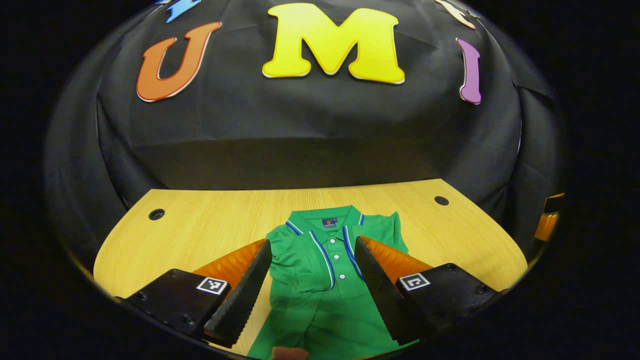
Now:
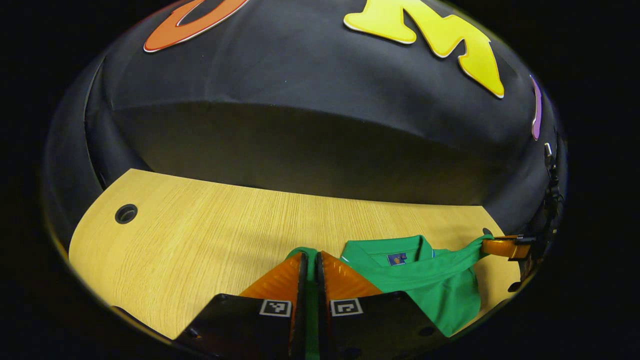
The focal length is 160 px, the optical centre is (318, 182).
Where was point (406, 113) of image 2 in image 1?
[311, 125]
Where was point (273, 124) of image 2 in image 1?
[239, 149]
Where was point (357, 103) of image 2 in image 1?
[279, 128]
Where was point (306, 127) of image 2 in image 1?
[256, 147]
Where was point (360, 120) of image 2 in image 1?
[284, 137]
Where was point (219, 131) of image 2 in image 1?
[210, 156]
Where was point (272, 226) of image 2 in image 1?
[248, 211]
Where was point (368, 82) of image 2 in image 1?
[281, 114]
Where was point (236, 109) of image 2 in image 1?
[218, 143]
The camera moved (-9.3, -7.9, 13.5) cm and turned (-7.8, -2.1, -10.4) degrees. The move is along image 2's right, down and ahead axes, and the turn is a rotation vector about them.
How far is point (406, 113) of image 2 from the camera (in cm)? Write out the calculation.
Same point in image 1: (311, 125)
Lens distortion: too large to triangulate
Estimated depth ≈ 17.5 cm
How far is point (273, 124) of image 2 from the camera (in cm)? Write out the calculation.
Same point in image 1: (239, 149)
Lens distortion: too large to triangulate
Estimated depth ≈ 19.4 cm
